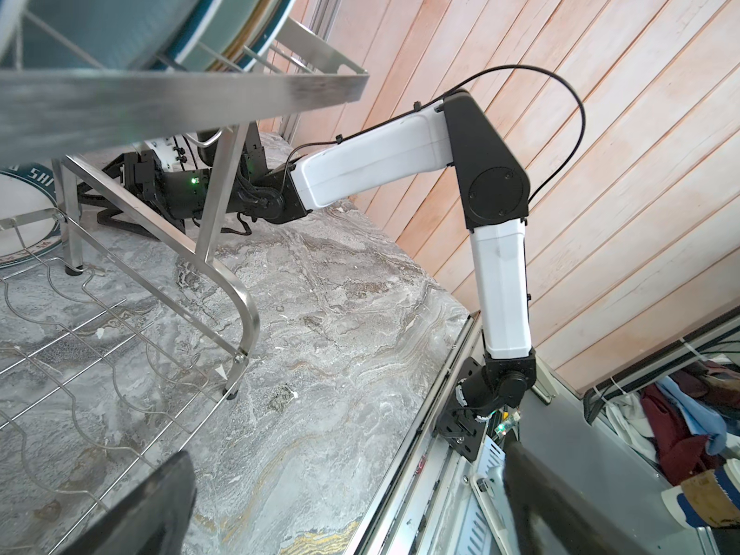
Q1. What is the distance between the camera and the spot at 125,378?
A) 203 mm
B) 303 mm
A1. B

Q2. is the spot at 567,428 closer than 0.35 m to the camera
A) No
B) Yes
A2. A

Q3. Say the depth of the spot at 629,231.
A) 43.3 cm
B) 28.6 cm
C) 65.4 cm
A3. C

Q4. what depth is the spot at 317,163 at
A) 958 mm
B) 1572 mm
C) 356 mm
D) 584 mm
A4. C

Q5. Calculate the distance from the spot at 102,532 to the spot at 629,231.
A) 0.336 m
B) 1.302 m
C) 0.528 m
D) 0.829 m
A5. D

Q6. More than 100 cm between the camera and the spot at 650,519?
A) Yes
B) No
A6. B

